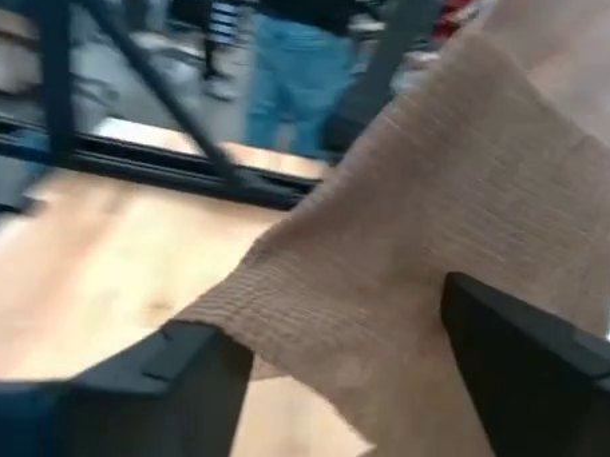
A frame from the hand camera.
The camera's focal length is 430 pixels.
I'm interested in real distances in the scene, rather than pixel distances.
The distance separating pixel (254, 346) and pixel (586, 146) is roughly 9.7 cm.
From the viewpoint of this photo, pixel (125, 178) is 54.9 cm away.
Pixel (265, 187) appears at a camera distance of 57.7 cm.
In this image, pixel (586, 146) is behind pixel (254, 346) by roughly 2.3 cm.
